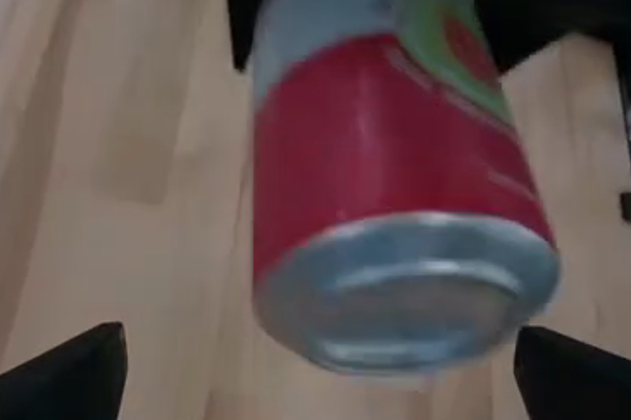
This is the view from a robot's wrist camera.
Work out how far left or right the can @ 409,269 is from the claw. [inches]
0.5 inches right
